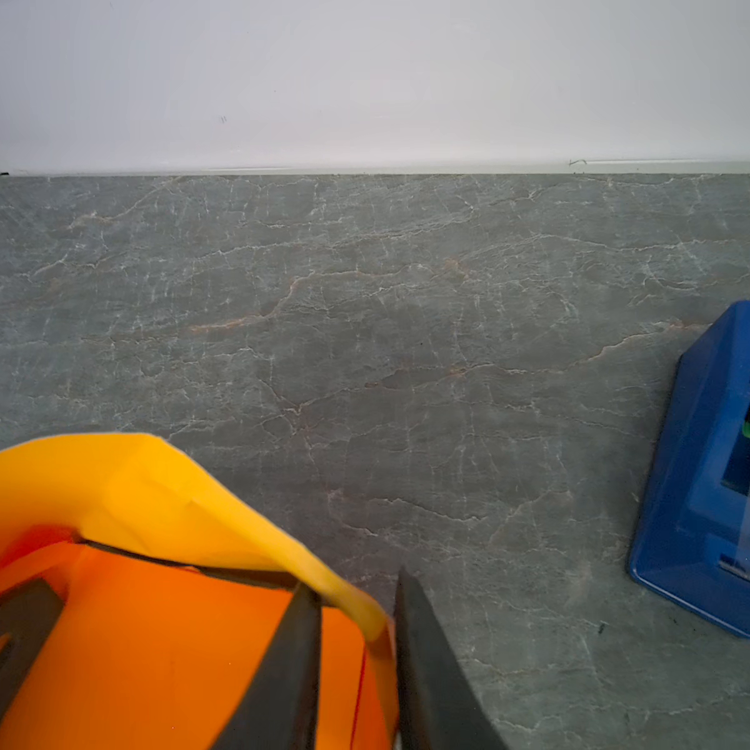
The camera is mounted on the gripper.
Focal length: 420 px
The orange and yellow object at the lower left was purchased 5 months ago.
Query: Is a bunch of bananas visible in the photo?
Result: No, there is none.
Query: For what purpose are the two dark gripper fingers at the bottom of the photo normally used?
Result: They are normally used for grasping and holding objects.
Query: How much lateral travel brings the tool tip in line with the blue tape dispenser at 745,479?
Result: Right 7.7 inches.
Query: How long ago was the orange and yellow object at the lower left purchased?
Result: It was purchased 5 months ago.
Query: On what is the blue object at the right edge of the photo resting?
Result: The blue object is resting on a grey surface with a veined, stone-like pattern.
